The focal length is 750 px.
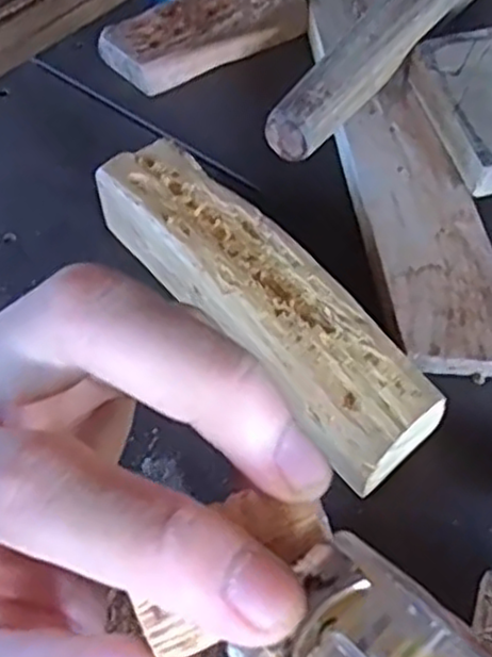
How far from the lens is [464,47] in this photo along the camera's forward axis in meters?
0.44

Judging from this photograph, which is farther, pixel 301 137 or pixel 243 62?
pixel 243 62

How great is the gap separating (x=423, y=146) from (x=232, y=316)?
16.6 cm

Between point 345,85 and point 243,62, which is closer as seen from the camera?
point 345,85

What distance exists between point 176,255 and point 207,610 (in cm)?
26.5

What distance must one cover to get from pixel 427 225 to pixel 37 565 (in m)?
0.29

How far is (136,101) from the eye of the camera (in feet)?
1.61

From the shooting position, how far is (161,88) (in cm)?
48.9

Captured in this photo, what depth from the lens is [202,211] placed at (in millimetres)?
378

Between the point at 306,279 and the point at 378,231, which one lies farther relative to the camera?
the point at 378,231

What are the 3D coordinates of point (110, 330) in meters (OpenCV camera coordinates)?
(-0.022, 0.000, 0.122)

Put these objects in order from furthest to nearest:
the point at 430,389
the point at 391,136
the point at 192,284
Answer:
the point at 391,136, the point at 192,284, the point at 430,389

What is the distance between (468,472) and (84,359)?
0.25 metres

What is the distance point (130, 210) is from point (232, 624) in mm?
294

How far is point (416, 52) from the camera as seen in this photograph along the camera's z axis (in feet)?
1.43

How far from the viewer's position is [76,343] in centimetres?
12.3

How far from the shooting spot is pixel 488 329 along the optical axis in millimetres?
351

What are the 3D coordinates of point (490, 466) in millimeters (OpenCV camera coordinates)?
(109, 61, 335)

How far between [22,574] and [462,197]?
1.041 feet

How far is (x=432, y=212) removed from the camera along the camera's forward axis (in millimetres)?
396

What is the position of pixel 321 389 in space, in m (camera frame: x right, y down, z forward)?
(0.032, 0.026, 0.324)

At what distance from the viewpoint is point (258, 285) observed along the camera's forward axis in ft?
1.14

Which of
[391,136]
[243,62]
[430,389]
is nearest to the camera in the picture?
[430,389]
